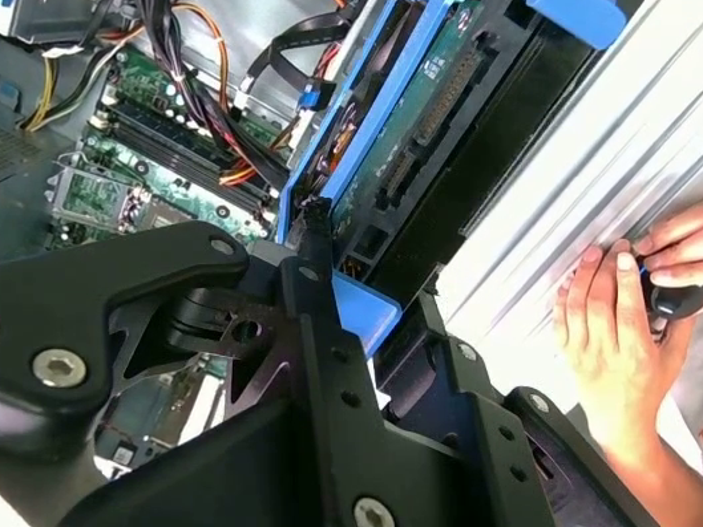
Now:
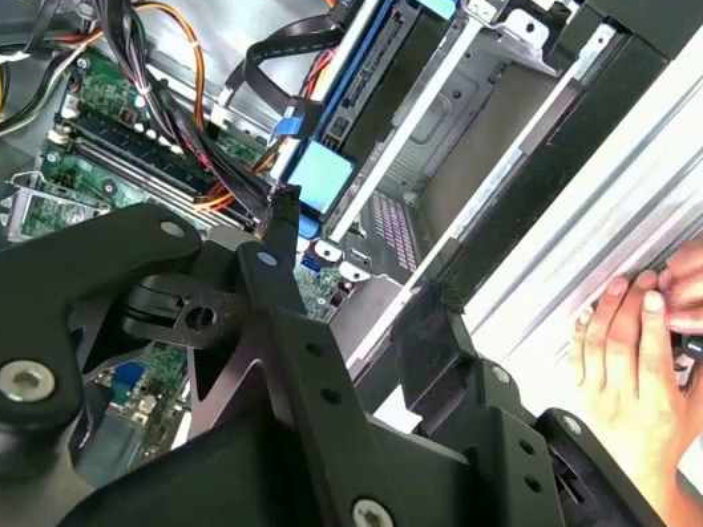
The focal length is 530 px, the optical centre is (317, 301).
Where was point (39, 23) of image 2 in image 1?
[93, 21]
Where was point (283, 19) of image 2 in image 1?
[295, 17]
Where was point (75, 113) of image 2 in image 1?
[114, 100]
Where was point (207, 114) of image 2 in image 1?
[230, 102]
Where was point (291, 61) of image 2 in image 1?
[305, 52]
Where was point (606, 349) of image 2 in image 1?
[587, 309]
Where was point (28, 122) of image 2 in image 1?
[71, 110]
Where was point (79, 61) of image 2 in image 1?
[118, 56]
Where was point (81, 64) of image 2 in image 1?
[120, 58]
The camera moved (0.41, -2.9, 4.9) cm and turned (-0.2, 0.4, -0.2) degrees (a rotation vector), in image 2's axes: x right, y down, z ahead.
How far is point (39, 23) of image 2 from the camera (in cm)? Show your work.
In image 1: (93, 21)
Lens distortion: small
Without the rotation = (93, 21) rotated by (0.2, -0.4, 0.2) degrees = (89, 17)
Disparity in x = 89 - 39 = 50 px
Pixels from centre = 89 - 317 = -228 px
Depth = (focal length × move right - pixels from centre × move ahead) / disparity = (530 × 0.41 - (-228) × 4.9) / 50 = (217.3 - (-1117.2)) / 50 = 1334.5 / 50 = 26.7 cm
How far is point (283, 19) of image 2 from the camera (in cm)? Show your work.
In image 1: (295, 17)
Lens distortion: small
Without the rotation = (295, 17) rotated by (0.2, -0.4, 0.2) degrees = (292, 14)
Disparity in x = 292 - 283 = 9 px, too small to triangulate
Estimated depth ≈ 34.0 cm
